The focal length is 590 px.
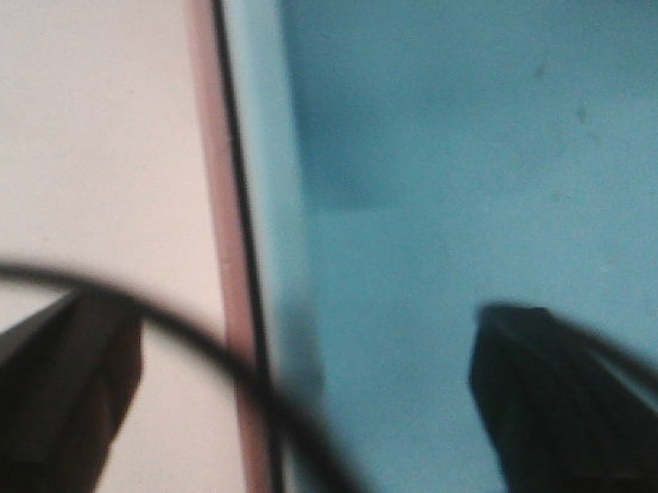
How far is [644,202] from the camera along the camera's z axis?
213 millimetres

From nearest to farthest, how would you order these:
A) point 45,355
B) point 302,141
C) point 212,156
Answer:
point 45,355 < point 302,141 < point 212,156

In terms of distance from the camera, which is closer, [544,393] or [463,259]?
[544,393]

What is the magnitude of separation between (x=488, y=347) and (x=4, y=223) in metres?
0.184

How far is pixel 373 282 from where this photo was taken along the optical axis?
184 millimetres

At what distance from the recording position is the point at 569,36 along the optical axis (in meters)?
0.200

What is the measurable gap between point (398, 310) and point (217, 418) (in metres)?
0.100

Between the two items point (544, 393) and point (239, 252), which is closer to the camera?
point (544, 393)

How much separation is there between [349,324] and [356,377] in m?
0.016

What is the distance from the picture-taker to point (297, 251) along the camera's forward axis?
0.366 feet

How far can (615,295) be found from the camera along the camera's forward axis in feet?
0.691

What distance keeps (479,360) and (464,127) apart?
9.8 cm

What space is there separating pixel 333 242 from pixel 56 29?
132mm

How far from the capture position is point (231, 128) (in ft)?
0.406

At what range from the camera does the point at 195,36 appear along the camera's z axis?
18.6 cm

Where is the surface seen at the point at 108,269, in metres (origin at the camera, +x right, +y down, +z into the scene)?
(-0.085, 0.009, 0.223)

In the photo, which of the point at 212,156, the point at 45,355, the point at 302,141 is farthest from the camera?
the point at 212,156

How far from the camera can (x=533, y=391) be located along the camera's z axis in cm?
9.2

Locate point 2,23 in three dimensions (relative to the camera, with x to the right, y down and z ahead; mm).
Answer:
(-118, -81, 205)

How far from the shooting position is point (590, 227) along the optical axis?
0.206 metres

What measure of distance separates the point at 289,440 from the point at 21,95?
15.6 centimetres

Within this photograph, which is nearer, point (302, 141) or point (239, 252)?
point (302, 141)

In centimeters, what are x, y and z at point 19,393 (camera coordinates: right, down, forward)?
(-4.2, 2.0, 8.1)
